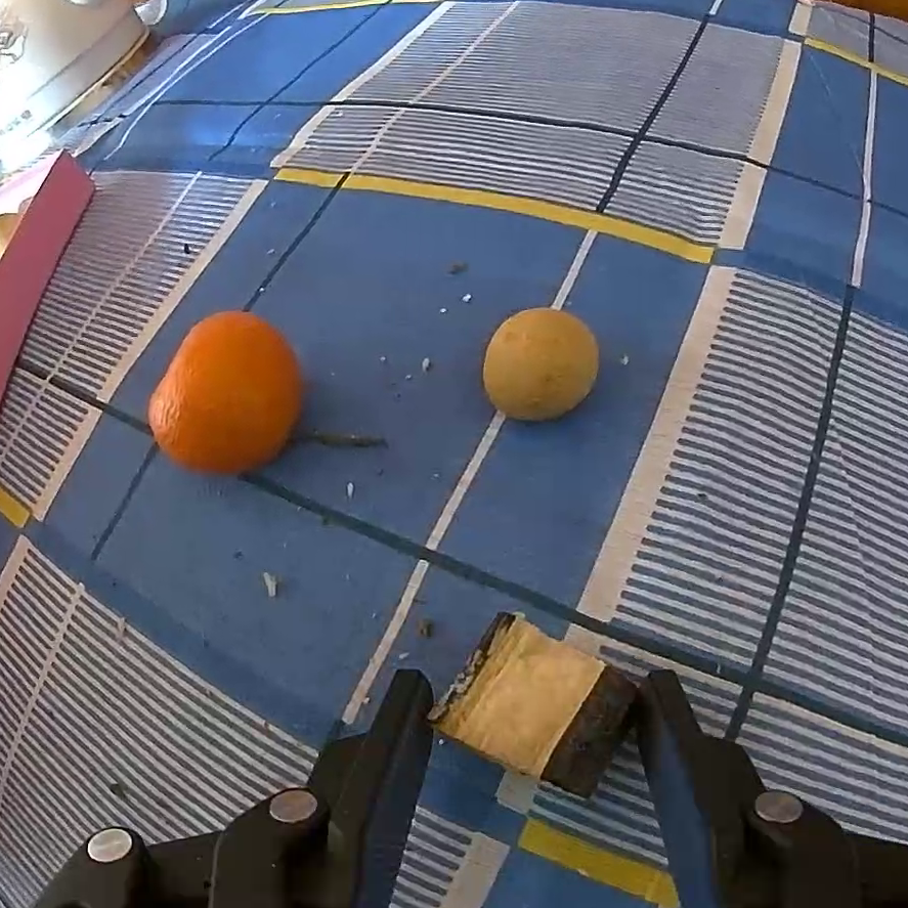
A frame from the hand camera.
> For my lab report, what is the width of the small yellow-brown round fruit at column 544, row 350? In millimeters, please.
26 mm.
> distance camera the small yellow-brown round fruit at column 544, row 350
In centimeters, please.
13.6 cm.
